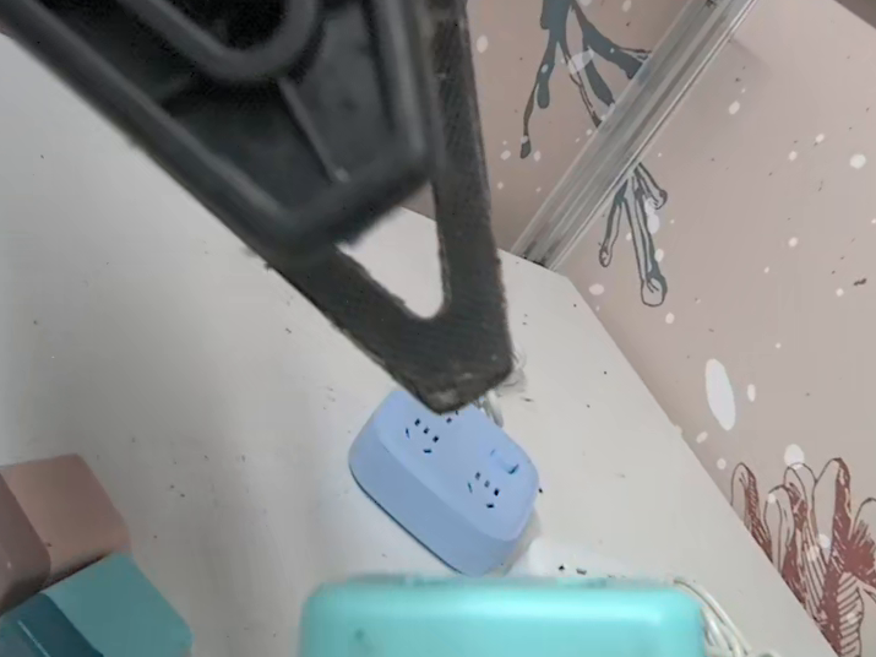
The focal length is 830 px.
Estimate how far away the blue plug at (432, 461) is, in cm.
41.5
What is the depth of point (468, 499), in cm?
42.2
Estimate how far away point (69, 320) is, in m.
0.383
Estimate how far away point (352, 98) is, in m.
0.064
